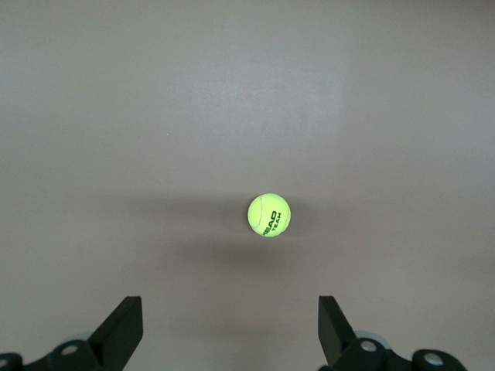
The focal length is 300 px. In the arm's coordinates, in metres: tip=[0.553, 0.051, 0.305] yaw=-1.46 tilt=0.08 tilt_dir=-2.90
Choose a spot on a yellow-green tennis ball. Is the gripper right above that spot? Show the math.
Yellow-green tennis ball: at (268, 212)
Where the gripper would land: (241, 190)
Error right in the picture ≈ 0.043 m
Error up in the picture ≈ -0.029 m
Picture right, in the arm's axes = (cos(yaw), sin(yaw)) = (cos(-1.46), sin(-1.46)) = (0.111, -0.994)
Picture up, in the arm's axes = (-sin(yaw), cos(yaw)) = (0.994, 0.111)
Move = error right · picture right + error up · picture up = 0.043 · (0.111, -0.994) + (-0.029) · (0.994, 0.111) = (-0.024, -0.046) m
New position = tip + move = (0.553, 0.051) + (-0.024, -0.046) = (0.529, 0.005) m
Distance to move = √((-0.024)² + (-0.046)²) = 0.052 m
Lined up (within 0.02 m)? 0.052 ≥ 0.02, so no
